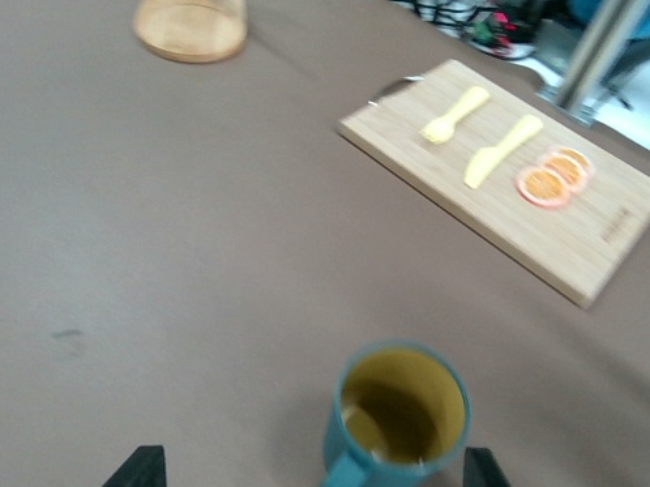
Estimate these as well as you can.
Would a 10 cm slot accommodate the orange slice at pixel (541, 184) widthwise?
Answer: Yes
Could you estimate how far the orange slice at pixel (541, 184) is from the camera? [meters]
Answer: 0.562 m
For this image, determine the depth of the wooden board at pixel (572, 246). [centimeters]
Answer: 52.1 cm
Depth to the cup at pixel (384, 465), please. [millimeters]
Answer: 298 mm
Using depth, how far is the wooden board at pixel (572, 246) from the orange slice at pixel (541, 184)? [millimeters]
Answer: 84 mm
